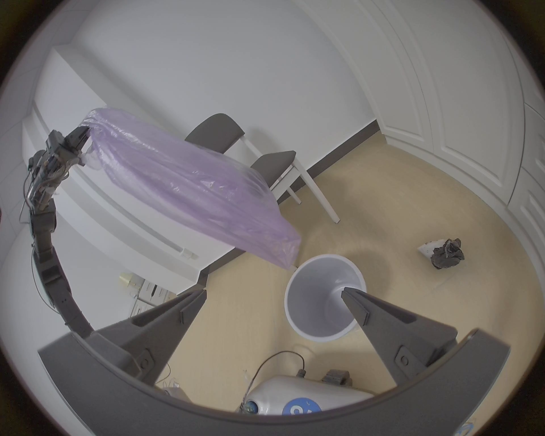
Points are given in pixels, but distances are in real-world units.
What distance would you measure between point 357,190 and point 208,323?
1.352 meters

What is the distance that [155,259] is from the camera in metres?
0.998

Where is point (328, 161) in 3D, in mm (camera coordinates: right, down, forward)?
(423, -431, 1032)

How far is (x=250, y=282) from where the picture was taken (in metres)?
0.902

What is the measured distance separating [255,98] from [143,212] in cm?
110.4

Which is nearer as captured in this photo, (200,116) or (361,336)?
(361,336)

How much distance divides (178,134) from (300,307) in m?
1.172

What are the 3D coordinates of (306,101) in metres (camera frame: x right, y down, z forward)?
(0.215, -0.747, 0.773)

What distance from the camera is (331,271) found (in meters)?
0.442

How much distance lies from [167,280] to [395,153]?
81.90 inches

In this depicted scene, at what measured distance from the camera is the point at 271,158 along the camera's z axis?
1.997 ft

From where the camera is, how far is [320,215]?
33.34 inches

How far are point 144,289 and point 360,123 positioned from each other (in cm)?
323.6

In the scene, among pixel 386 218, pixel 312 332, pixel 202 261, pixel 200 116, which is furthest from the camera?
pixel 202 261

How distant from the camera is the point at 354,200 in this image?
72.6 centimetres

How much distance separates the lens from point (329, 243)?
687 mm

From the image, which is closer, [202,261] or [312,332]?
[312,332]

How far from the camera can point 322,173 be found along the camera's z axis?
1.075 meters

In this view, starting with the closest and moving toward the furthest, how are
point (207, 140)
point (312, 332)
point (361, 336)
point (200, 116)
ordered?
point (312, 332) < point (361, 336) < point (207, 140) < point (200, 116)

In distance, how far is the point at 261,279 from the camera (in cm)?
85.2

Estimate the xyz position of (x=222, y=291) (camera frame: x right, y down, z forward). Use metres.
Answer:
(-0.392, 0.570, 1.038)

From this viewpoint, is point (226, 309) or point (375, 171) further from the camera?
point (226, 309)

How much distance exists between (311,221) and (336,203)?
7.28 inches
